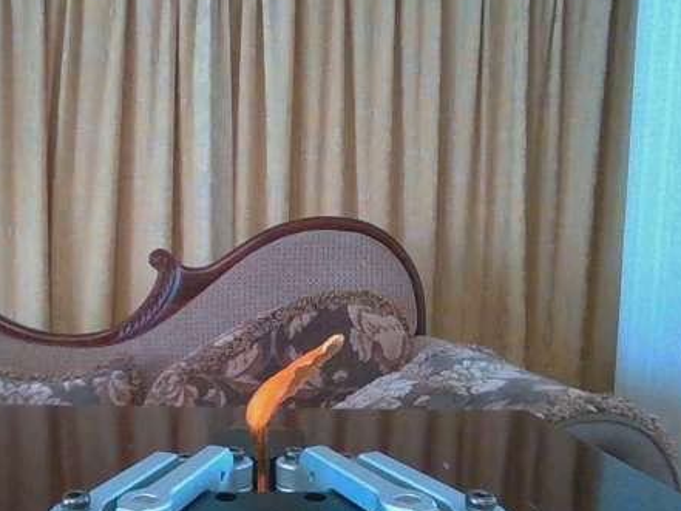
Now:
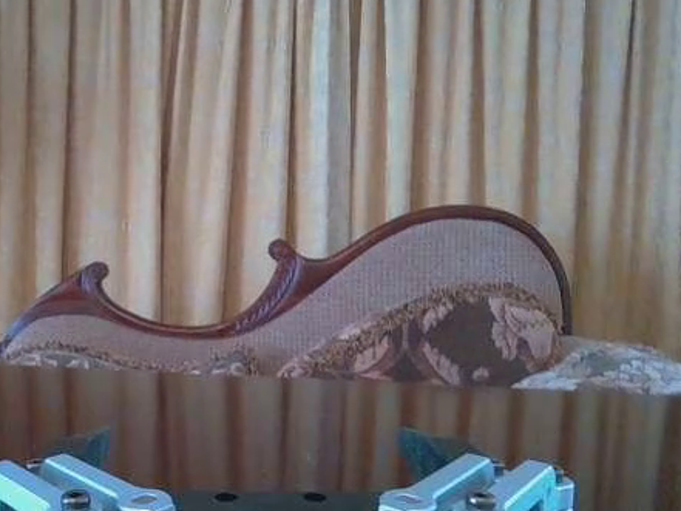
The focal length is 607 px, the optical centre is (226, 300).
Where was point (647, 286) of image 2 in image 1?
[497, 286]
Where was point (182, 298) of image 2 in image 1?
[70, 305]
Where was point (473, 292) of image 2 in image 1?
[334, 300]
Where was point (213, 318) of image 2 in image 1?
[99, 325]
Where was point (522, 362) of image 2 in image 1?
[376, 363]
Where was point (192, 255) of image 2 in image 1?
[80, 261]
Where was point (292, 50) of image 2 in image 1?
[175, 61]
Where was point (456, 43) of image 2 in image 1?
[329, 61]
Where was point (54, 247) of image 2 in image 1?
out of view
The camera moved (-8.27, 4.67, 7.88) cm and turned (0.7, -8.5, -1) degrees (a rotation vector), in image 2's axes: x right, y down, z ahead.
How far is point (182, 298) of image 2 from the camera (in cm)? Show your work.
Match in image 1: (70, 305)
Lens distortion: small
Without the rotation = (70, 305) rotated by (-0.7, 8.5, 1) degrees = (163, 310)
Shift in x = 163 - 182 = -19 px
Pixels from centre = 163 - 226 = -63 px
Depth = (focal length * move right - pixels from centre * move ahead) / shift = (607 * (-8.27) - (-63) * 7.88) / (-19) = (-5019.89 - (-496.44)) / (-19) = -4523.45 / (-19) = 238.1 cm
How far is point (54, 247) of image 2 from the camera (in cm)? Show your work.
Match in image 1: out of view, so can't triangulate
Depth by eye: about 241.6 cm
